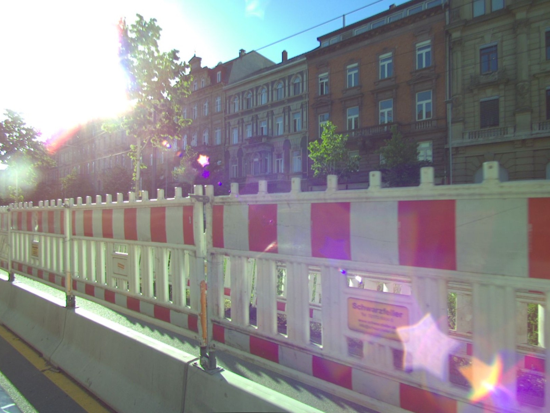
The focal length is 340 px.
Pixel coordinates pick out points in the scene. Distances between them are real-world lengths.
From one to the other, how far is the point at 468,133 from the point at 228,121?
26942 millimetres

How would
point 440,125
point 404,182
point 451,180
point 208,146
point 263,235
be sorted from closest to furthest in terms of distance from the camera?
point 263,235 → point 451,180 → point 404,182 → point 440,125 → point 208,146

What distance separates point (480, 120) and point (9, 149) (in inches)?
1116

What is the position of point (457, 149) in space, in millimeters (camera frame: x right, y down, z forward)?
(13086, -3970, 25635)

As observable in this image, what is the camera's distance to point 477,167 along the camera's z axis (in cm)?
2493

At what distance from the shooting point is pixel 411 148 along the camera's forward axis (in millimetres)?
27626

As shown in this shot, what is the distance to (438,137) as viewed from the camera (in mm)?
26514

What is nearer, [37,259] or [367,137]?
[37,259]

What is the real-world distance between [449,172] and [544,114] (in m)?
6.19

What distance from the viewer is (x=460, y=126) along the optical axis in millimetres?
25204

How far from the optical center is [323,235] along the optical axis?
47.1 ft

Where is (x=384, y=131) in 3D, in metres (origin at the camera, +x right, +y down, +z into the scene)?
(8.68, -5.84, 28.08)

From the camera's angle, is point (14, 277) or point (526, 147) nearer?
point (14, 277)

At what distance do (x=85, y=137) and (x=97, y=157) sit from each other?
26.1 ft

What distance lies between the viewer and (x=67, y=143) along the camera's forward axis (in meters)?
72.2

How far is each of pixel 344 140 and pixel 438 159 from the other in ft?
47.3

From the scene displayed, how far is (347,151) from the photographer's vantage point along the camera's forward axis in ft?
49.9

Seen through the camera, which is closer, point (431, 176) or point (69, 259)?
point (69, 259)

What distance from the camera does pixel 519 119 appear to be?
23.2m

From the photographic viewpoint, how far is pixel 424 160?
23.6m

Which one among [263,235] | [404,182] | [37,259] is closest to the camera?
[37,259]

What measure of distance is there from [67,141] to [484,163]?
77.1 meters

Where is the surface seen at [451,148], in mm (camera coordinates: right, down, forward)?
(12577, -4010, 25490)
